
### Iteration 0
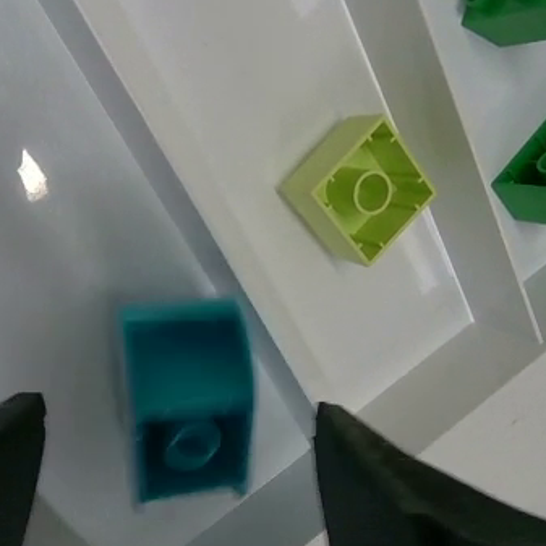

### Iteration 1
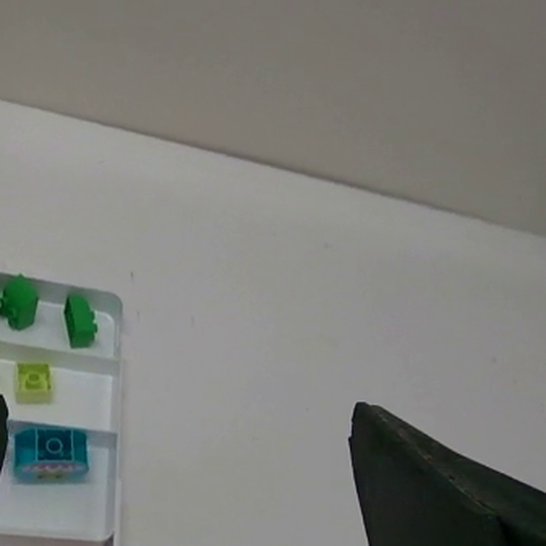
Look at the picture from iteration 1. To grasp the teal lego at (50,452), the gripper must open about 2.4 inches.
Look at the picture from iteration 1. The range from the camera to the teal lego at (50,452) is 20.9 inches.
